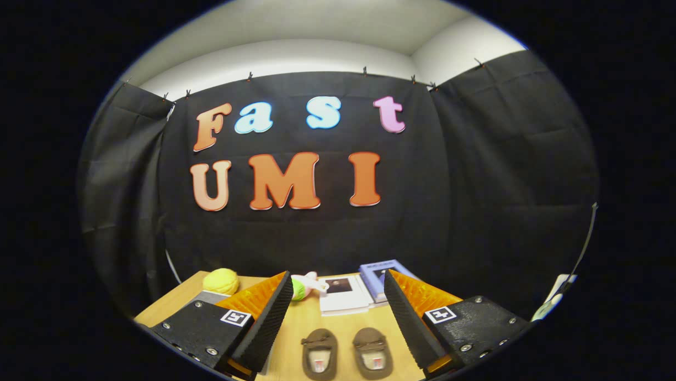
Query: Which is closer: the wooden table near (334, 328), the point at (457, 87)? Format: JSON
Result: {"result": "wooden table near (334, 328)"}
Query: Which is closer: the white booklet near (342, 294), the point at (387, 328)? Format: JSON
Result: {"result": "point at (387, 328)"}
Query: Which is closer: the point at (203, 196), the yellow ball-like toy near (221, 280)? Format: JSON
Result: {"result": "yellow ball-like toy near (221, 280)"}
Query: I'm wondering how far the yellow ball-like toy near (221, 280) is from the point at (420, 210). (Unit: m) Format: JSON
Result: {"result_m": 1.032}
